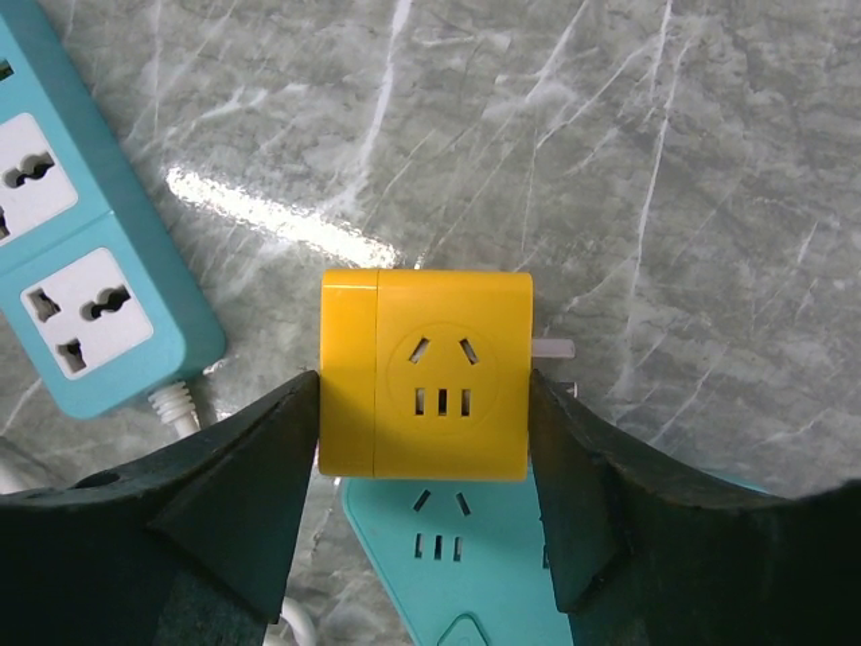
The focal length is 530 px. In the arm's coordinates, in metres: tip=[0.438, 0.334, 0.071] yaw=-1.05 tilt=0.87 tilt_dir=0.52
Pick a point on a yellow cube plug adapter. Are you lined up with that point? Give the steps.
Yellow cube plug adapter: pixel (424, 376)
Where the gripper would land, going straight down: (421, 385)
Error right in the picture ≈ 0.001 m
Error up in the picture ≈ 0.003 m
Picture right, in the arm's axes = (cos(yaw), sin(yaw)) = (cos(-1.05), sin(-1.05)) = (0.498, -0.867)
Picture up, in the arm's axes = (-sin(yaw), cos(yaw)) = (0.867, 0.498)
Move = error right · picture right + error up · picture up = 0.001 · (0.498, -0.867) + 0.003 · (0.867, 0.498) = (0.003, 0.001) m
Target = tip + move = (0.438, 0.334) + (0.003, 0.001) = (0.441, 0.335) m
Distance to move = √(0.003² + 0.001²) = 0.003 m
Lined up (within 0.02 m)? 0.003 < 0.02, so yes
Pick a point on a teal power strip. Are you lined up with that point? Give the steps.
Teal power strip: pixel (458, 540)
Where the gripper would land, going straight down: (421, 385)
Error right in the picture ≈ 0.011 m
Error up in the picture ≈ -0.055 m
Picture right, in the arm's axes = (cos(yaw), sin(yaw)) = (cos(-1.05), sin(-1.05)) = (0.498, -0.867)
Picture up, in the arm's axes = (-sin(yaw), cos(yaw)) = (0.867, 0.498)
Move = error right · picture right + error up · picture up = 0.011 · (0.498, -0.867) + (-0.055) · (0.867, 0.498) = (-0.042, -0.037) m
Target = tip + move = (0.438, 0.334) + (-0.042, -0.037) = (0.396, 0.297) m
Distance to move = √((-0.042)² + (-0.037)²) = 0.056 m
Lined up (within 0.02 m)? 0.056 ≥ 0.02, so no
